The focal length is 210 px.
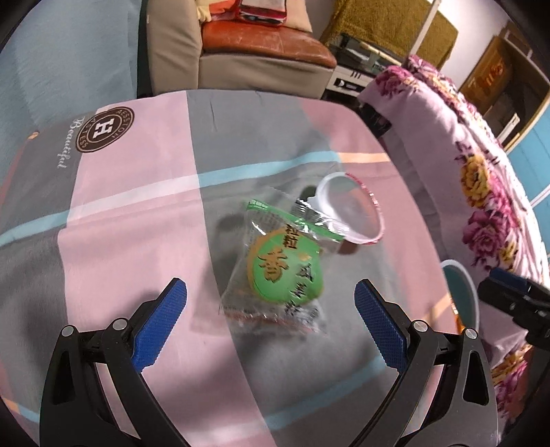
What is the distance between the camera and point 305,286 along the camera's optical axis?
0.122m

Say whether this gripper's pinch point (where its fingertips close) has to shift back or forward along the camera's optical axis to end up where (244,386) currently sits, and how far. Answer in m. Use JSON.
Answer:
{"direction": "back", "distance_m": 0.020}

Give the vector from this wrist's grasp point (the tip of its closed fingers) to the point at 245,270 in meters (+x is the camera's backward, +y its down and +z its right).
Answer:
(0.014, -0.009, -0.013)

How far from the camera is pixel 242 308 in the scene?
11.7 cm

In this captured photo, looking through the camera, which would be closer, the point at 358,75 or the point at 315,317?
the point at 315,317

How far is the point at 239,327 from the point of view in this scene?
5.10 inches

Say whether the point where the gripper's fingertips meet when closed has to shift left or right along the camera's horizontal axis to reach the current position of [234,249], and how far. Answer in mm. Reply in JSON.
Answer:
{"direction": "left", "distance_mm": 25}

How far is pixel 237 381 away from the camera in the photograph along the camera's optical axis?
112 mm

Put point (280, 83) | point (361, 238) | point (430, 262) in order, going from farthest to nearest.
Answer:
point (280, 83), point (430, 262), point (361, 238)

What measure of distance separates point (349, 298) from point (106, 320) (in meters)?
0.188

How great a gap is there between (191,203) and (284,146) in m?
0.114

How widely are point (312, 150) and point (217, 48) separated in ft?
2.681

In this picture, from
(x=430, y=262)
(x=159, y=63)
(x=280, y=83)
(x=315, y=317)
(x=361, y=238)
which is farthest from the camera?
(x=280, y=83)

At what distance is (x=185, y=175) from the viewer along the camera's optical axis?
6.73 inches

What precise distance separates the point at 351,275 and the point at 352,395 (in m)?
0.106

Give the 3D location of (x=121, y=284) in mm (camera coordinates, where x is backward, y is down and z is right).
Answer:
(-120, 44, -106)

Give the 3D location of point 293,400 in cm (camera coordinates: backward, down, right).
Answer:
(-11.1, 12.7, 1.8)

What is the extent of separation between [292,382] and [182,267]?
11.4 cm

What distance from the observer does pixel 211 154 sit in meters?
0.187

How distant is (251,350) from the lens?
0.408 feet

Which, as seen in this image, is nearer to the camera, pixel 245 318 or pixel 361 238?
pixel 245 318

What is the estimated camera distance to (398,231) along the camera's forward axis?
0.655 feet

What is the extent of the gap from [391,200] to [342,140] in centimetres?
9.8

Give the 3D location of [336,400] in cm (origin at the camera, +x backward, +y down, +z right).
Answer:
(-11.5, 13.7, 5.3)

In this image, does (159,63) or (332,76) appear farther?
(332,76)

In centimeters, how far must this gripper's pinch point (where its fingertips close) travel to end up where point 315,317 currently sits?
4.9

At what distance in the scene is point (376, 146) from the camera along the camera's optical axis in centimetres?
26.7
